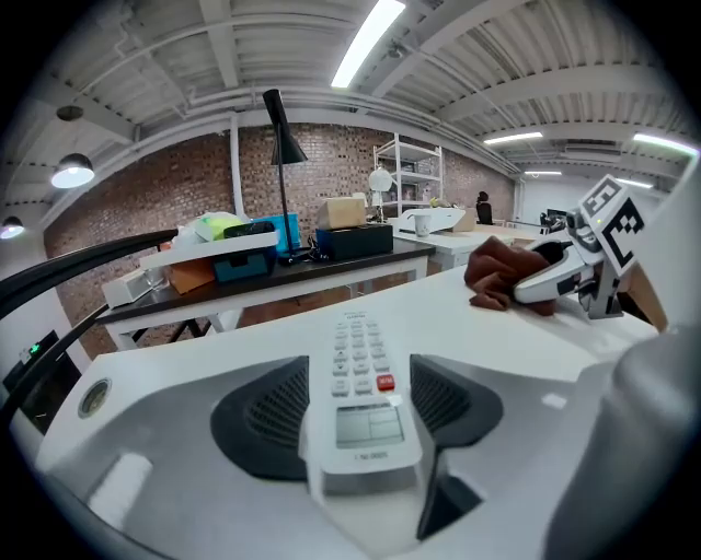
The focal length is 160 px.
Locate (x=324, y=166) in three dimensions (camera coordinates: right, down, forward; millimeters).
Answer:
(-445, -1646, 2205)

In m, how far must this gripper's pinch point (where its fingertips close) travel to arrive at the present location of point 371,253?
0.40

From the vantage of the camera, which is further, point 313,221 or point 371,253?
point 313,221

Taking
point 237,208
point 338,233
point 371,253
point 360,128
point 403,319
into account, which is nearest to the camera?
point 403,319

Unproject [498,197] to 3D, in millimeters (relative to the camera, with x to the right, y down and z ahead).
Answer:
(4739, -2596, 4113)

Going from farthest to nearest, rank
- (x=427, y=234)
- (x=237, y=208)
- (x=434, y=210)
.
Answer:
(x=237, y=208) → (x=434, y=210) → (x=427, y=234)

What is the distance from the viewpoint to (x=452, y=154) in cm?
300.6

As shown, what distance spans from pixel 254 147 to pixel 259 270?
252.5 centimetres

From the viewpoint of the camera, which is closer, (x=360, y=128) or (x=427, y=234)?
(x=427, y=234)

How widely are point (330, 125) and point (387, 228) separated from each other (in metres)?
2.69

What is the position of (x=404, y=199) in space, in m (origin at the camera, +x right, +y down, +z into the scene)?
(0.782, -1.198, 2.393)

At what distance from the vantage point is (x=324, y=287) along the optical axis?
0.44m

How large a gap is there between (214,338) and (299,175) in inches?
101.25

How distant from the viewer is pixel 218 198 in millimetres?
1795

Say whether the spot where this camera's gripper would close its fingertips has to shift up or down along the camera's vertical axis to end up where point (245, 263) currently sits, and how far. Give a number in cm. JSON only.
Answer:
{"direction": "up", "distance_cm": 8.7}

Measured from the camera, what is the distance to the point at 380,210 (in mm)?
2186

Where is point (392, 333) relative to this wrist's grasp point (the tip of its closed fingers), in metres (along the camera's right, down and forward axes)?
(0.030, 0.004, 0.048)

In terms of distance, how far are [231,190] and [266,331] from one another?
263.1 cm

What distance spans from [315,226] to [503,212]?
6.30m

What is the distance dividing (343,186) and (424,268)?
233.9cm

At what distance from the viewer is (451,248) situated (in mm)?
484

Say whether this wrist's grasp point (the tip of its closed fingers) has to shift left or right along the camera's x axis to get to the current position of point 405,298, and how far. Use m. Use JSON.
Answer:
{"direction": "right", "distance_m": 0.063}

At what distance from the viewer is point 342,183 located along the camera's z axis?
2.39 metres

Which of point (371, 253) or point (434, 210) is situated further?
point (434, 210)

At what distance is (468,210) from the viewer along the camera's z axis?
834 mm

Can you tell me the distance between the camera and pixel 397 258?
0.49m

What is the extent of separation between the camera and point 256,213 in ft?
6.78
